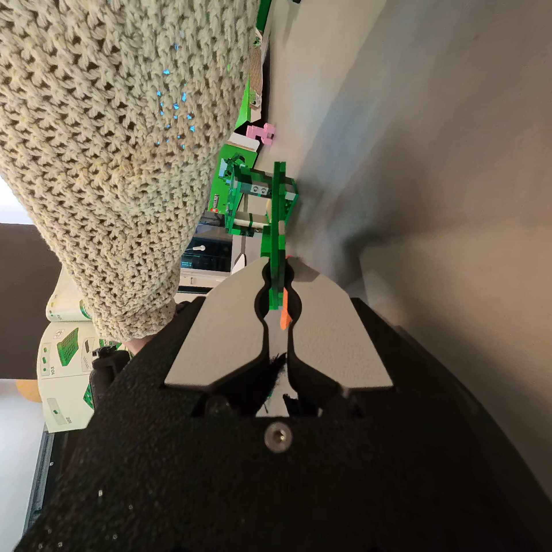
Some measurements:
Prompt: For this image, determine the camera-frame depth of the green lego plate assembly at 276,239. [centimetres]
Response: 10.5 cm from the camera.

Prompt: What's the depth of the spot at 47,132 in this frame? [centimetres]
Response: About 7.8 cm from the camera.

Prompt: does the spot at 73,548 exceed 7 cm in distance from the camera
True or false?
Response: False

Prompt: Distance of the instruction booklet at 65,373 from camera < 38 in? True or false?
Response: True

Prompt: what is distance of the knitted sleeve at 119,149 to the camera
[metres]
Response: The knitted sleeve at 119,149 sits about 0.087 m away.

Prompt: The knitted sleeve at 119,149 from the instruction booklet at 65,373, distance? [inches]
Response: Roughly 18.5 in in a straight line.

